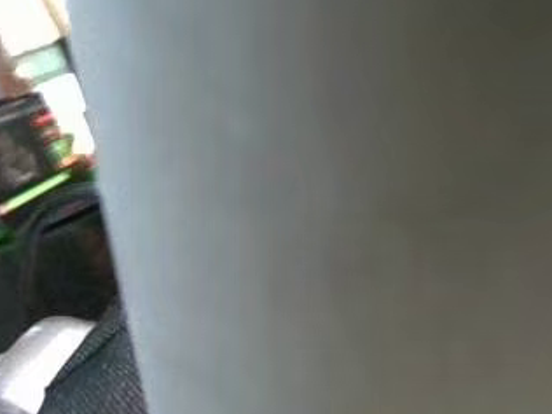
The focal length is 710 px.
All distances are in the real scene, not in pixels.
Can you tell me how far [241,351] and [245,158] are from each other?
0.02 m

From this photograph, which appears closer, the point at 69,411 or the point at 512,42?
the point at 512,42

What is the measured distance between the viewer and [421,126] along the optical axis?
0.187ft

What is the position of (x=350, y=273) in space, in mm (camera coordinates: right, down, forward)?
(7, 6, 64)

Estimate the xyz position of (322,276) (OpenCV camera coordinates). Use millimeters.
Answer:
(4, 6, 64)

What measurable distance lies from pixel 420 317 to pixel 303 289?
0.01m

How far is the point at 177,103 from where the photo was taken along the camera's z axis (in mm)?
65

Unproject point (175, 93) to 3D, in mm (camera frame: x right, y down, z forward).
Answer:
(-9, -10, 65)

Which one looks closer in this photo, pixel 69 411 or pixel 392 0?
pixel 392 0

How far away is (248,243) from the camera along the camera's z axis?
0.07 meters

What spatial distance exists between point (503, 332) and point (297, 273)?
1.9cm

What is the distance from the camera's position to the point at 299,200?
63 mm

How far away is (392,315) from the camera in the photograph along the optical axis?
0.209ft

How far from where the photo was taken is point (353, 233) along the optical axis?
2.46 inches

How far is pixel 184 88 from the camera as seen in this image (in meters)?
0.06

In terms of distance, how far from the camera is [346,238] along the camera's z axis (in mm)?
63

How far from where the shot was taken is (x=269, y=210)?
0.06 metres

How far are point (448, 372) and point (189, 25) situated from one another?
0.127ft
